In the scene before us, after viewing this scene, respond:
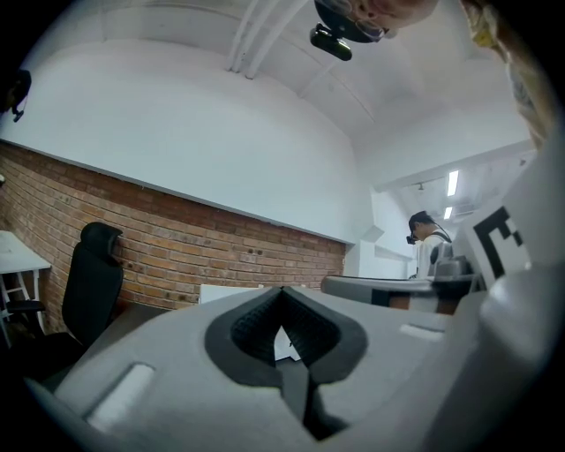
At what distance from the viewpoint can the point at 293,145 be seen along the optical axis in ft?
3.488

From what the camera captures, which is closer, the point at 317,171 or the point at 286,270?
the point at 286,270

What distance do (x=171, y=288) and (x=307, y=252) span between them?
1.049 metres

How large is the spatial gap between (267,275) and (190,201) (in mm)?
733

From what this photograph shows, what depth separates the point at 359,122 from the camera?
4.765 feet

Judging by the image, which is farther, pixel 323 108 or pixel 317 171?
pixel 323 108

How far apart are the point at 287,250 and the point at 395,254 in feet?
8.897

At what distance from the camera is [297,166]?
41.30 inches

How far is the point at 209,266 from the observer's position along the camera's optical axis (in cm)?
74.6

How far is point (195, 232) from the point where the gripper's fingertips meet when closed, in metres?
0.820

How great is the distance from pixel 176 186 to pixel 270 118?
3.073ft

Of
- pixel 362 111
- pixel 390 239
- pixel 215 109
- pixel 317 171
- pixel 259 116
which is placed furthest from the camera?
pixel 390 239

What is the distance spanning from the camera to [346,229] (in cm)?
130.8

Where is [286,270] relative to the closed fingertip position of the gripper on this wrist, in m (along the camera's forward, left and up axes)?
(0.919, -0.028, -0.320)

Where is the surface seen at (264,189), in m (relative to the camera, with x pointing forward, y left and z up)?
(0.865, 0.117, 0.232)

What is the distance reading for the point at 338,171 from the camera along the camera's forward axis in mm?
1376

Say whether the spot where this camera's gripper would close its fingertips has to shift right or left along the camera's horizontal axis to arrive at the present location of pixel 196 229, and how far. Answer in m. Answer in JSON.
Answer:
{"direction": "left", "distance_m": 0.532}

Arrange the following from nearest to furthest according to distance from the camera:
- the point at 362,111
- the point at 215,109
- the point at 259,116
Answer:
the point at 215,109 < the point at 259,116 < the point at 362,111

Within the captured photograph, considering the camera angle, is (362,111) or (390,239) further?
(390,239)

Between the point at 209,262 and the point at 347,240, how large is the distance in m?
1.253

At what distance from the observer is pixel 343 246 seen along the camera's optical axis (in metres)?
1.469

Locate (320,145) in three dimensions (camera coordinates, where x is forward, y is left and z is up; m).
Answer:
(1.275, -0.408, 0.847)

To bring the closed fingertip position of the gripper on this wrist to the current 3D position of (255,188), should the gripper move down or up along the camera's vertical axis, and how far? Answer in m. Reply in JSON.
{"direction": "up", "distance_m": 0.284}

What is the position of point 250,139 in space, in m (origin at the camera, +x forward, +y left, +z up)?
(0.850, 0.228, 0.614)

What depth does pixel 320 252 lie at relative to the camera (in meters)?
1.256

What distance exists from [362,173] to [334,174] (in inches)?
22.94

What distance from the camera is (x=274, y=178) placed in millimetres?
914
